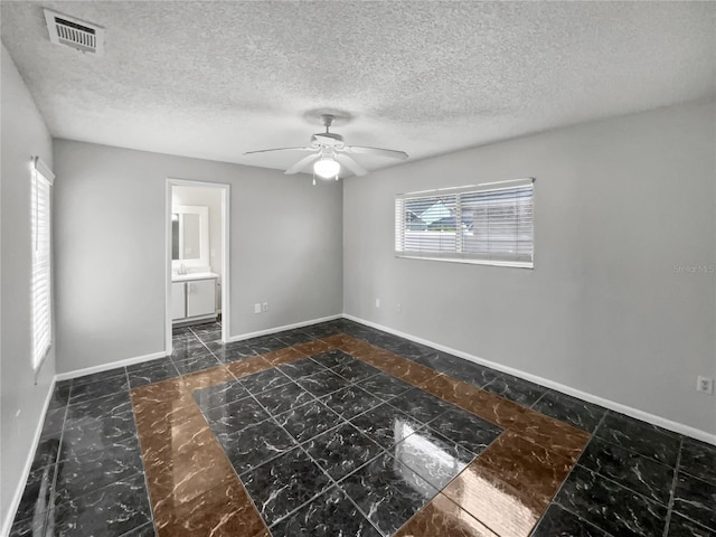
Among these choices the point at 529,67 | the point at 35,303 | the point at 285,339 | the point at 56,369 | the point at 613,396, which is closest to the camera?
the point at 529,67

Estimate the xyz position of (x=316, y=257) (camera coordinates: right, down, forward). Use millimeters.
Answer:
(-681, -173, 5262)

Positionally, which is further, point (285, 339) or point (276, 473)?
point (285, 339)

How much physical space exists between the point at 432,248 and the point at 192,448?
325 centimetres

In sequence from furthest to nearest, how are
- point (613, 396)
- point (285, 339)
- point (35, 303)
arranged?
point (285, 339) → point (613, 396) → point (35, 303)

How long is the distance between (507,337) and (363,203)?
2.88m

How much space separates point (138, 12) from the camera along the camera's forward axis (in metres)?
1.44

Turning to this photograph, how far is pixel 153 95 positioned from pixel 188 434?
2.44 m

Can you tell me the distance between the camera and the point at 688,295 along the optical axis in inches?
93.4

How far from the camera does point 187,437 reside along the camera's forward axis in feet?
7.71

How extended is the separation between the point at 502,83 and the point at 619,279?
186cm

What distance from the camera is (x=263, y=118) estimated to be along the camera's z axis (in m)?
2.69

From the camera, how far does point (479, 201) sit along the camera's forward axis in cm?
366

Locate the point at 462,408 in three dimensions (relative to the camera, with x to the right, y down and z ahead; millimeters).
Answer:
(891, 1196, 2760)

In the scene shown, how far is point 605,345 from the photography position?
2764mm

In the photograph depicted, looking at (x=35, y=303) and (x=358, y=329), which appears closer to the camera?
(x=35, y=303)

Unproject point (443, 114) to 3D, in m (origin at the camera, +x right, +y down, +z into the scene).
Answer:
(0.70, -1.25, 2.63)

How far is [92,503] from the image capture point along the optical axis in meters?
1.77

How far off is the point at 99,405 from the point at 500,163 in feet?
14.5

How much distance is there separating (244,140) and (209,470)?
2864 mm

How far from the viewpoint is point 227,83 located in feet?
6.87

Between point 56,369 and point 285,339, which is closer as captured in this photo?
point 56,369

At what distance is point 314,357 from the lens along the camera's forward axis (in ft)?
12.8
